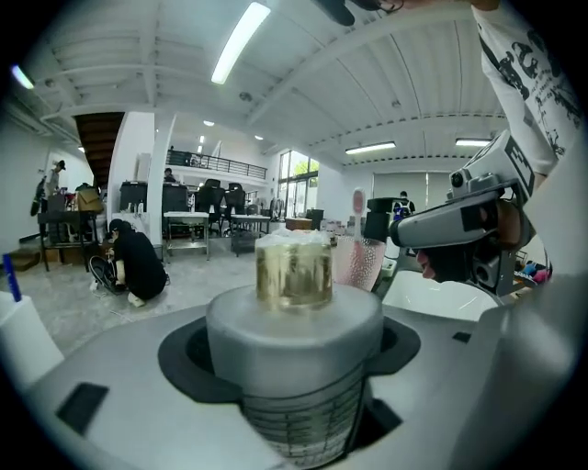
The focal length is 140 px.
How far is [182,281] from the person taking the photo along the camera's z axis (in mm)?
1568

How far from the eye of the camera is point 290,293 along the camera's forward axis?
0.223ft

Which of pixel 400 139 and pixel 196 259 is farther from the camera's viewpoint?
pixel 400 139

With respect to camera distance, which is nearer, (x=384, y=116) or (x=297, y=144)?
(x=384, y=116)

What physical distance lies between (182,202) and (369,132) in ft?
14.847

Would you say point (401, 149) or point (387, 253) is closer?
point (387, 253)

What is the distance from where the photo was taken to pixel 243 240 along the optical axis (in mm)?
3171

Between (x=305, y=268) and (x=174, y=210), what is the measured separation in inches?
126.49

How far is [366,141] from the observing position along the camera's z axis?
3235mm

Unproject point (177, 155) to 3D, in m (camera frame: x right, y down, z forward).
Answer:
(-6.728, -4.492, 5.981)

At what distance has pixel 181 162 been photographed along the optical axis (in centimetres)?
626.6

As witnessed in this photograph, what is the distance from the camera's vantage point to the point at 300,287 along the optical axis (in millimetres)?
68

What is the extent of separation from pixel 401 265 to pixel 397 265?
0.068 ft

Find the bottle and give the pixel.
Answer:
(294, 313)

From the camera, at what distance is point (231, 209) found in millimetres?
2995

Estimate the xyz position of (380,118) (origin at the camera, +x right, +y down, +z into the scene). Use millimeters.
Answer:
(1822, -2423, 2152)

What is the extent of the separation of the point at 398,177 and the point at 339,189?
7.831 feet

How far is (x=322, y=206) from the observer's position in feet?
20.793
